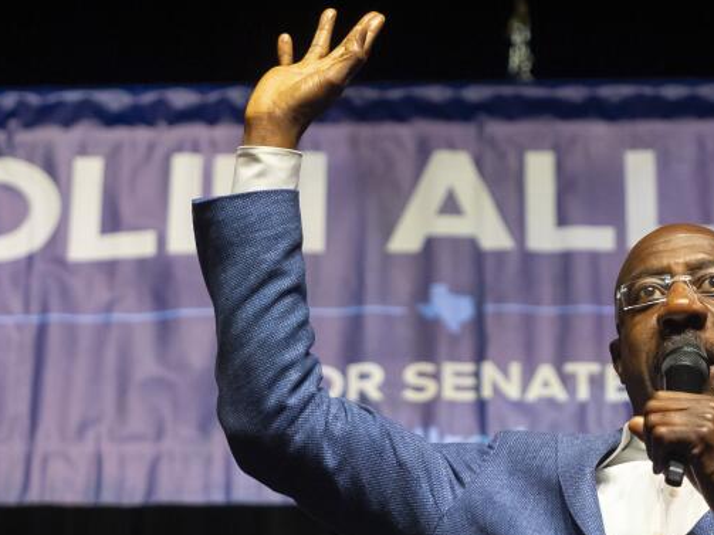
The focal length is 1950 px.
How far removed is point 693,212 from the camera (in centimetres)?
348

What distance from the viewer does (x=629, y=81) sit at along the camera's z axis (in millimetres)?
3535

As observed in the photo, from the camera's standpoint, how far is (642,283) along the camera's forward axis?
223cm

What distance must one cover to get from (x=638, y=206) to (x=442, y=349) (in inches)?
17.4

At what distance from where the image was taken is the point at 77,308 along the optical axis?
3.54 m

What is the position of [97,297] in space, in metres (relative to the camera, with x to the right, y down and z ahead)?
(-0.47, 0.05, 3.55)

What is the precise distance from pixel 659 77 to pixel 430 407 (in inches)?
35.1

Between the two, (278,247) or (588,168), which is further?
(588,168)

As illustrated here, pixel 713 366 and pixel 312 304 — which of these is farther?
pixel 312 304

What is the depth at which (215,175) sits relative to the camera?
3.63 meters

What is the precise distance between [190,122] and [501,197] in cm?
60

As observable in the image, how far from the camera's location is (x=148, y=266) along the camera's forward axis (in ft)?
11.7

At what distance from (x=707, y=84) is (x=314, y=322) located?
85cm

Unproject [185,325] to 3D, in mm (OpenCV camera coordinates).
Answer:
(-307, 104, 3505)

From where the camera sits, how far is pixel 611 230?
3.48 m

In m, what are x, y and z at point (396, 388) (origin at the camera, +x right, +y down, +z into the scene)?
(0.07, 0.21, 3.40)

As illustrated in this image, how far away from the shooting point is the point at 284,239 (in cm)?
202

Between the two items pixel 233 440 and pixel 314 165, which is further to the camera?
pixel 314 165

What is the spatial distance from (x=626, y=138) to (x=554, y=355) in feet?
1.44

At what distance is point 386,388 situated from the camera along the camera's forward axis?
3.40m

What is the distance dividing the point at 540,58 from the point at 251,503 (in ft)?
3.90
